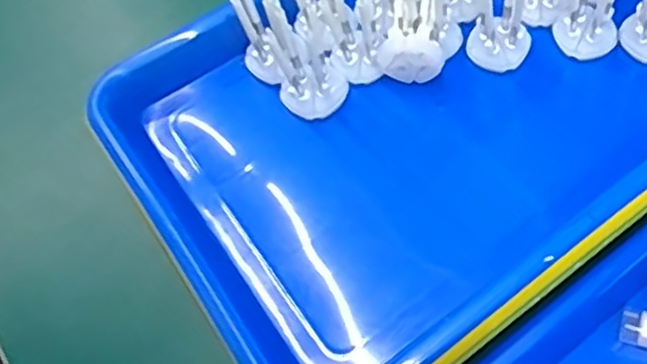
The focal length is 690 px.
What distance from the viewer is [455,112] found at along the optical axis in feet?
1.28

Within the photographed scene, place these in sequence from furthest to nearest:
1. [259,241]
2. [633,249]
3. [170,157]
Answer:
1. [170,157]
2. [259,241]
3. [633,249]

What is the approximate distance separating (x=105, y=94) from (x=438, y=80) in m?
0.19

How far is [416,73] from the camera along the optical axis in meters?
0.39

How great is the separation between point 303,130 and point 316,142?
0.01 metres

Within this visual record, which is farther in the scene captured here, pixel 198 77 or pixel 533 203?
pixel 198 77

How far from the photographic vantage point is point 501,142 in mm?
377

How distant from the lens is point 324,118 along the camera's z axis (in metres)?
0.40

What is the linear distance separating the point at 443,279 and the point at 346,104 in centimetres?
12.3

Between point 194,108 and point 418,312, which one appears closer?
point 418,312

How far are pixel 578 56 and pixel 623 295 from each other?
144mm

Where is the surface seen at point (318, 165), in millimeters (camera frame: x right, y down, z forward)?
(-1, -9, 388)

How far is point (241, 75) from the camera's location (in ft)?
1.44

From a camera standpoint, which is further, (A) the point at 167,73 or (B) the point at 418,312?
(A) the point at 167,73

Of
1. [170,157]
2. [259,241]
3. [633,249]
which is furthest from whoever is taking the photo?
[170,157]

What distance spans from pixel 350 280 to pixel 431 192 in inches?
2.57

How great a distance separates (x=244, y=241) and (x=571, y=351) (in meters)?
0.17

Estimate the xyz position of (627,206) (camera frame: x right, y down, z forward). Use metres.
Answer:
(0.146, 0.012, 0.311)

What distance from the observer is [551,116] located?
1.243 ft

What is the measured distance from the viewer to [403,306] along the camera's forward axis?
1.099 ft

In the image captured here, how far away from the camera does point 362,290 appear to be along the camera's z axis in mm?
343

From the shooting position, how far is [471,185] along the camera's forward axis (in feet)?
1.20

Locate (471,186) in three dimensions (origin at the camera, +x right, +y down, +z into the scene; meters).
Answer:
(0.081, 0.003, 0.365)
